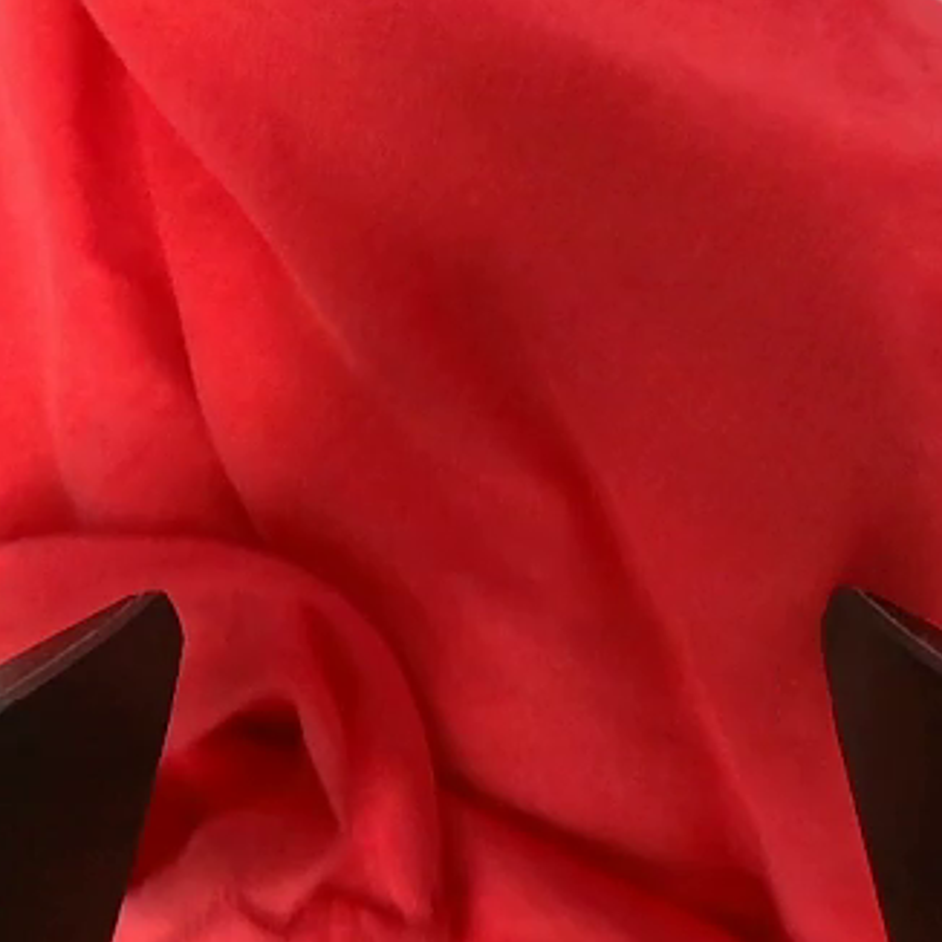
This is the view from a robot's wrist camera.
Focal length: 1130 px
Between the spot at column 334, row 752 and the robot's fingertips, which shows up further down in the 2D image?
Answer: The spot at column 334, row 752.
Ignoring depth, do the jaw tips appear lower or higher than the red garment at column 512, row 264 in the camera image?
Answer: Lower.
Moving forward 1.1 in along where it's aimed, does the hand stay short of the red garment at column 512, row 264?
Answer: Yes.
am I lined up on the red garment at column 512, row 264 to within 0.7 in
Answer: No.
